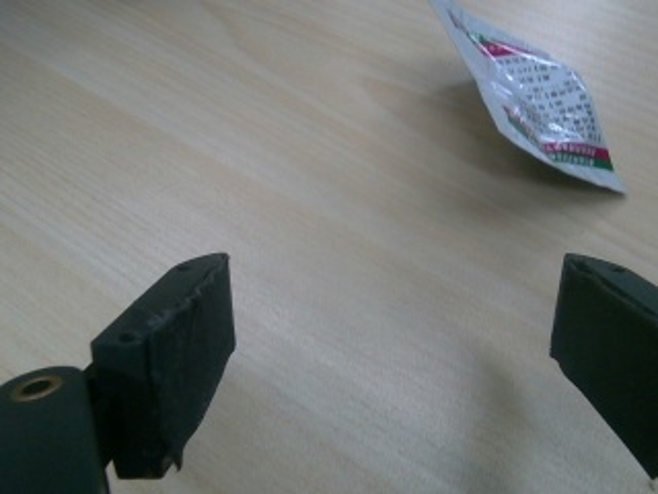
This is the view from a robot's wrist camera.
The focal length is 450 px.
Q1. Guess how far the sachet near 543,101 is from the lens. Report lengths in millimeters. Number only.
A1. 152

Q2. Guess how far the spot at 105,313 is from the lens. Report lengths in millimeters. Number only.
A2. 124

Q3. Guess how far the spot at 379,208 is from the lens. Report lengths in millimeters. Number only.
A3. 144

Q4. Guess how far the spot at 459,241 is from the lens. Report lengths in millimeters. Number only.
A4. 138

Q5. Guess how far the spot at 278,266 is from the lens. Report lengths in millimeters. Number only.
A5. 132

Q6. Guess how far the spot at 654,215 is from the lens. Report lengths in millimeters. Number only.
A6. 145

